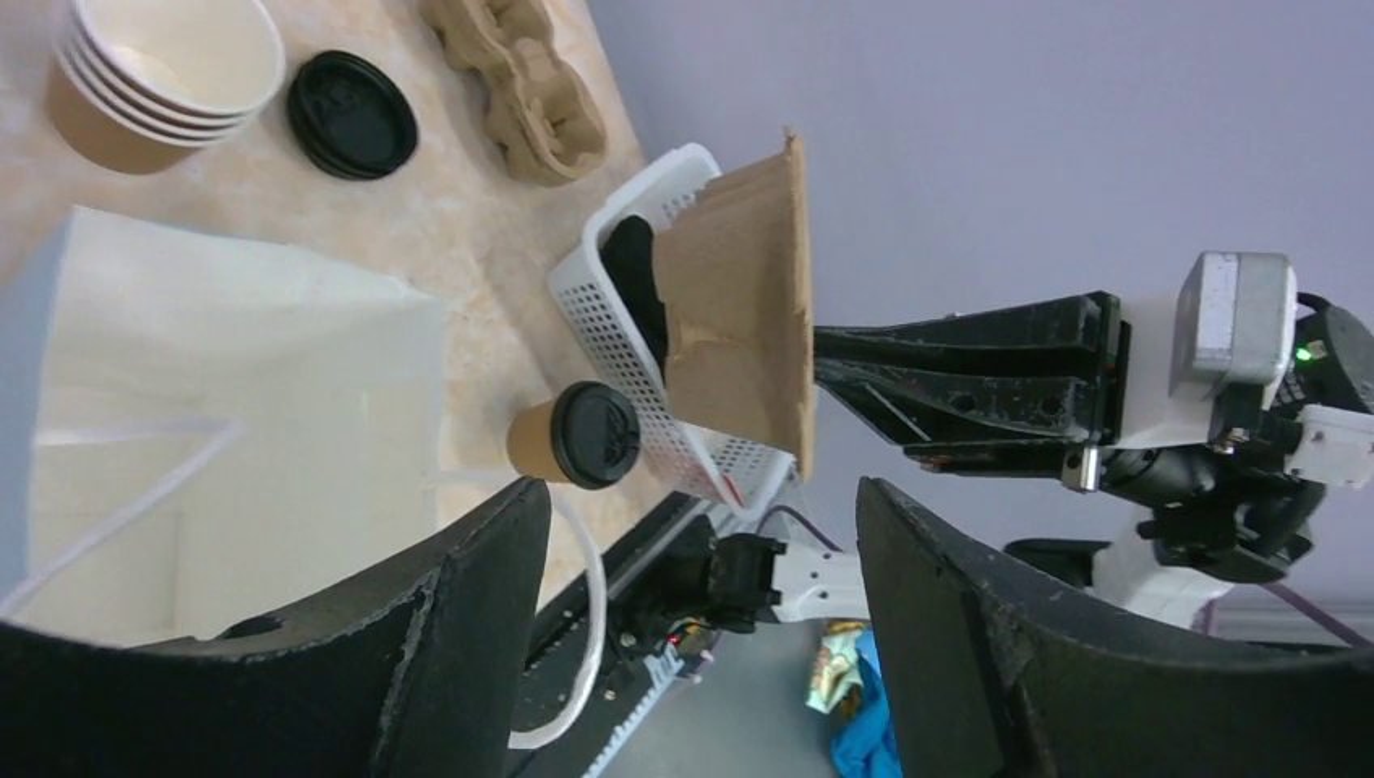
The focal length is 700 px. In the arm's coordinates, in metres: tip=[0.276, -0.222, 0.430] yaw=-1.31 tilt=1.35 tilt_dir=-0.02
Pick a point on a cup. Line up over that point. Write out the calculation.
Cup: pixel (569, 436)
Going straight down, the gripper lands at: (130, 574)
Gap right in the picture ≈ 0.235 m
Gap up in the picture ≈ 0.118 m
Picture right, in the arm's axes = (cos(yaw), sin(yaw)) = (cos(-1.31), sin(-1.31)) = (0.258, -0.966)
Picture up, in the arm's axes = (-sin(yaw), cos(yaw)) = (0.966, 0.258)
Move = gap right × picture right + gap up × picture up = 0.235 × (0.258, -0.966) + 0.118 × (0.966, 0.258) = (0.175, -0.197) m
Target = tip + move = (0.276, -0.222) + (0.175, -0.197) = (0.451, -0.419) m
Length of the move = √(0.175² + (-0.197)²) = 0.264 m
Lined up before moving (within 0.02 m)? 0.264 ≥ 0.02, so no
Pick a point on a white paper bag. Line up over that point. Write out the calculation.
White paper bag: pixel (336, 336)
Going straight down, the gripper lands at: (130, 574)
Gap right in the picture ≈ -0.006 m (as if seen from straight overhead; perspective puts the point's pixel right of the landing spot)
Gap up in the picture ≈ 0.082 m
Picture right, in the arm's axes = (cos(yaw), sin(yaw)) = (cos(-1.31), sin(-1.31)) = (0.258, -0.966)
Picture up, in the arm's axes = (-sin(yaw), cos(yaw)) = (0.966, 0.258)
Move = gap right × picture right + gap up × picture up = -0.006 × (0.258, -0.966) + 0.082 × (0.966, 0.258) = (0.078, 0.027) m
Target = tip + move = (0.276, -0.222) + (0.078, 0.027) = (0.354, -0.195) m
Length of the move = √(0.078² + 0.027²) = 0.083 m
Lined up before moving (within 0.02 m)? 0.083 ≥ 0.02, so no
